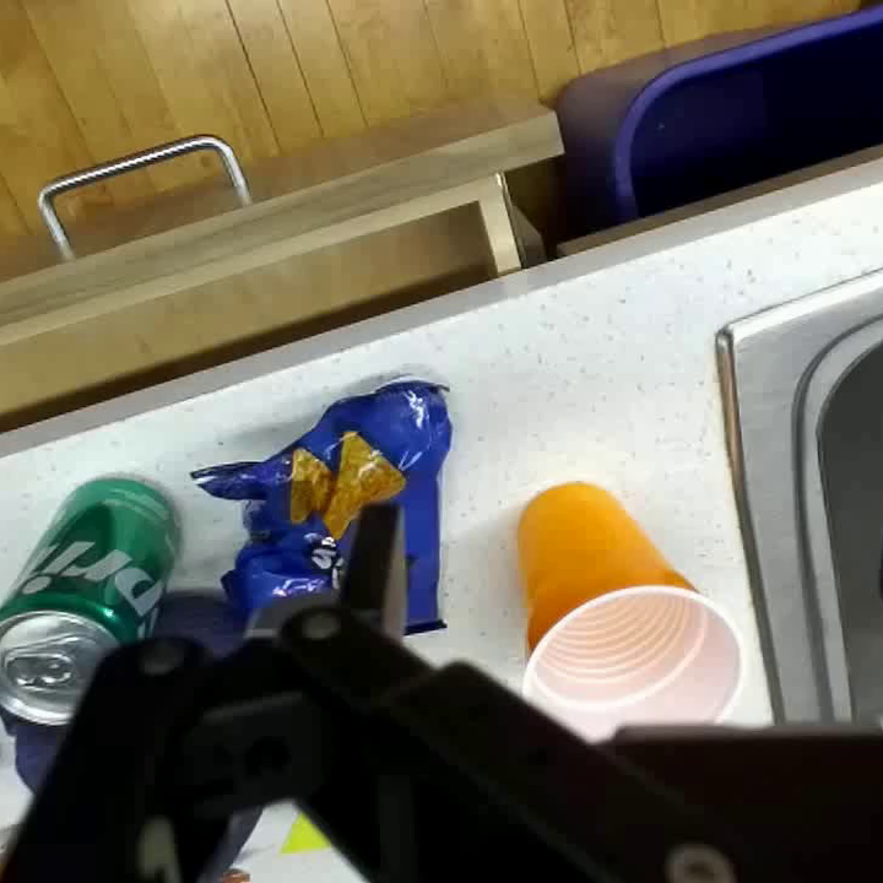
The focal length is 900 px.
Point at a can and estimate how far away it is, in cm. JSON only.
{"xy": [79, 608], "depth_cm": 33.6}
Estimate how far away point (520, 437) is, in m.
0.450
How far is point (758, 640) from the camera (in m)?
0.533
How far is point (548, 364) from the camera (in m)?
0.435
